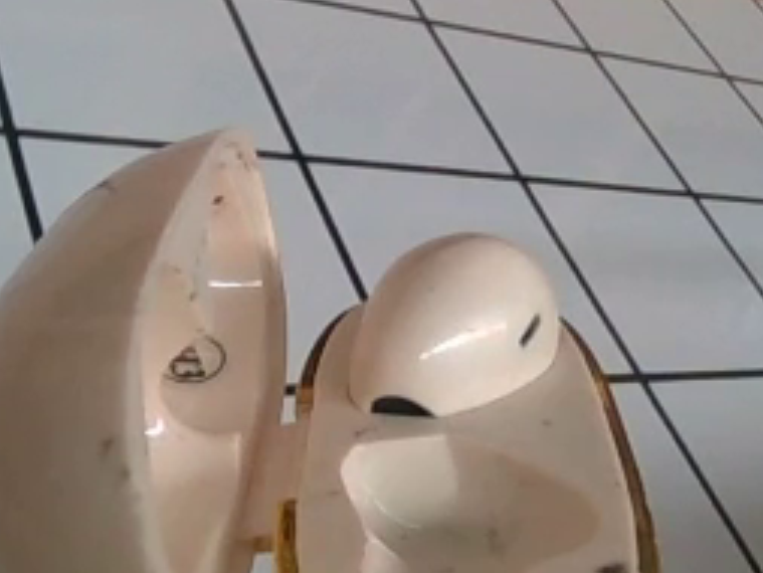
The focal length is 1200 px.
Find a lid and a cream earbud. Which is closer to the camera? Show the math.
Lid: at (116, 399), depth ≈ 5.8 cm
Cream earbud: at (456, 330), depth ≈ 8.3 cm
Comparison: 5.8 < 8.3
Closer: lid
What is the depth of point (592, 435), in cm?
8.0
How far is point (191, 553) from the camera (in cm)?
6.9
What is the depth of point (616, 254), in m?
0.467
